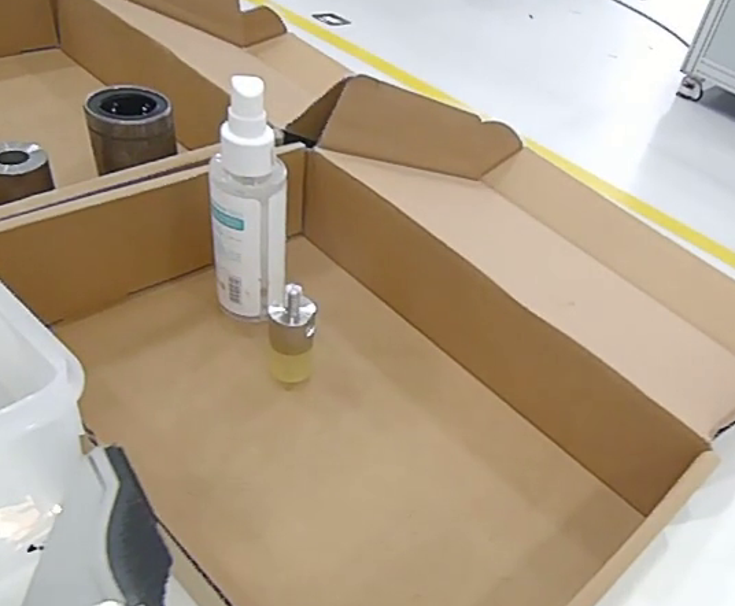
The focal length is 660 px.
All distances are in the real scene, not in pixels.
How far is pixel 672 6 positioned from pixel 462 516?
4.980 m

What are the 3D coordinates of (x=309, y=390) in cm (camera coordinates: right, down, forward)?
(-3.5, 5.2, 39.8)

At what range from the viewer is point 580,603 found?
0.739 feet

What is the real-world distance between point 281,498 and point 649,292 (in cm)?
35.5

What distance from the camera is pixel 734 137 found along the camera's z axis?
104.63 inches

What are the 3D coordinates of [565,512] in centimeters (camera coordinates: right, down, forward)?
(10.8, 11.6, 34.4)

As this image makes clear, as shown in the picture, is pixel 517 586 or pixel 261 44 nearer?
pixel 517 586

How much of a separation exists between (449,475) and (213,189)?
0.663ft

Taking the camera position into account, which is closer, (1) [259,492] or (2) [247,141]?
(1) [259,492]

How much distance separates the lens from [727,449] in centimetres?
40.3

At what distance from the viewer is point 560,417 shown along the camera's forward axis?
0.375 meters

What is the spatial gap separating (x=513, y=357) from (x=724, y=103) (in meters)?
3.153

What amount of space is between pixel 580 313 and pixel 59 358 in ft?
0.903

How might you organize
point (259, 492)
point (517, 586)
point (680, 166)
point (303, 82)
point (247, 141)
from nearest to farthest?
1. point (517, 586)
2. point (259, 492)
3. point (247, 141)
4. point (303, 82)
5. point (680, 166)

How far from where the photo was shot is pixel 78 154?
21.98 inches

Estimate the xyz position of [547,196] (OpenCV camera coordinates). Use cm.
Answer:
(16.2, -9.7, 60.1)

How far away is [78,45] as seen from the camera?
0.655 metres

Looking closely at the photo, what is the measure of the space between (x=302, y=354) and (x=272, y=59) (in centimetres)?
50.5

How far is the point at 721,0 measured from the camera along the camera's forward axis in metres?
2.730

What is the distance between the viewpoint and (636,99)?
9.091 feet

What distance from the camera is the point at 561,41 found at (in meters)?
3.187

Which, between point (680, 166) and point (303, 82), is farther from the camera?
point (680, 166)

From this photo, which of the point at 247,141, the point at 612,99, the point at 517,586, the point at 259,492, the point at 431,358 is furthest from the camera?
the point at 612,99
